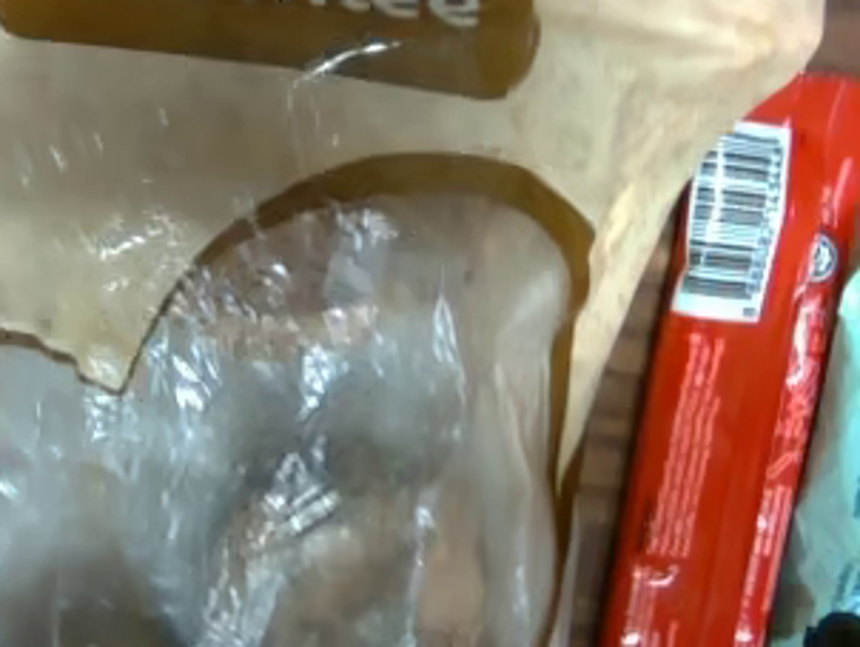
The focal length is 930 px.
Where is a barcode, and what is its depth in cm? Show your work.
Location: (733, 203)
Endpoints: (718, 317), (750, 123)
Size in the image = sqrt((750 - 718)**2 + (317 - 123)**2) = 197 px
Actual size ~ 3.1 cm
Depth = focal length * actual size / size in the image = 930 * 3.1 / 197 = 14.6 cm
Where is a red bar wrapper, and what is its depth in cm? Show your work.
Location: (784, 175)
Endpoints: (638, 437), (799, 476)
Size in the image = sqrt((799 - 638)**2 + (476 - 437)**2) = 166 px
Actual size ~ 2.8 cm
Depth = focal length * actual size / size in the image = 930 * 2.8 / 166 = 15.7 cm
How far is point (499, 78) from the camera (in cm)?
12.6
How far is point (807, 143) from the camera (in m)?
0.148
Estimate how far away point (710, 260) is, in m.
0.150
